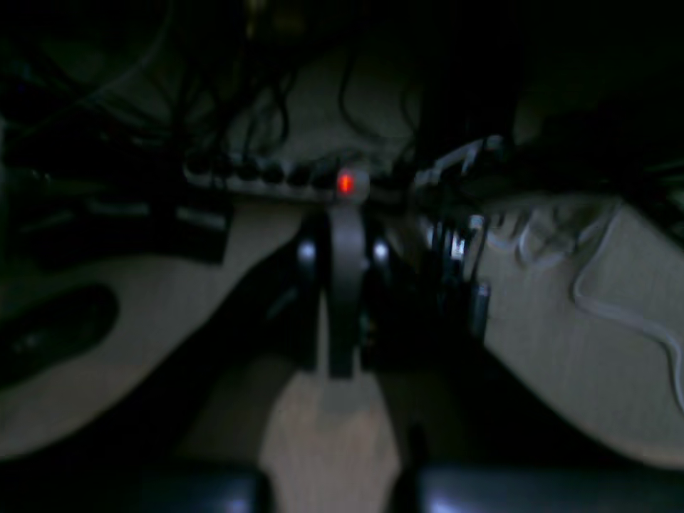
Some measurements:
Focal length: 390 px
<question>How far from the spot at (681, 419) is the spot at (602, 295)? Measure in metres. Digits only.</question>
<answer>0.247</answer>
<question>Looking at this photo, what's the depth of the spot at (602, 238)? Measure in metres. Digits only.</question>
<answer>0.604</answer>
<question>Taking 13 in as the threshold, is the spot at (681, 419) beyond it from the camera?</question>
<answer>yes</answer>
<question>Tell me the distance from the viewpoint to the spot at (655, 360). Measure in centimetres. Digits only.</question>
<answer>62.0</answer>
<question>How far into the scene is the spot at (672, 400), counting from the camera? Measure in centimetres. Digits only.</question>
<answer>62.5</answer>
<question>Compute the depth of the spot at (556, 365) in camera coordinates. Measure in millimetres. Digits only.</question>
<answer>611</answer>
